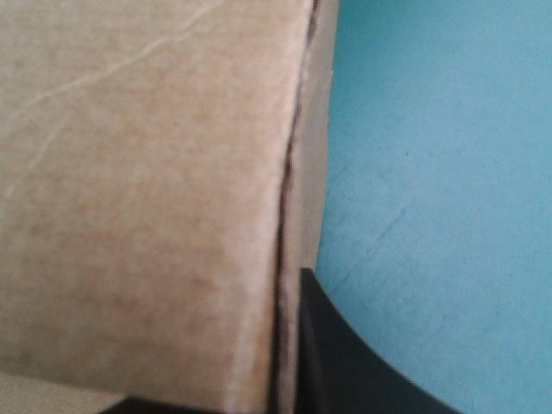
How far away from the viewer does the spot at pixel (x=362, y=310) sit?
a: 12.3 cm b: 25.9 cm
b
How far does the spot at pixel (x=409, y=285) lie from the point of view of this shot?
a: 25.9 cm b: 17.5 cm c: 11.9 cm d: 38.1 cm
a
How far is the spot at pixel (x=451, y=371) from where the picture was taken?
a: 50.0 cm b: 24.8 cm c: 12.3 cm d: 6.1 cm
b
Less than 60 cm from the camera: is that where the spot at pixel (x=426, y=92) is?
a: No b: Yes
b
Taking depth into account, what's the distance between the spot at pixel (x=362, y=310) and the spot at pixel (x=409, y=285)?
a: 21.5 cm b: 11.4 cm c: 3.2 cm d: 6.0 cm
c
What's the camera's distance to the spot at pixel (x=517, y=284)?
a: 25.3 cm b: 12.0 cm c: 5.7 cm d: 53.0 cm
a
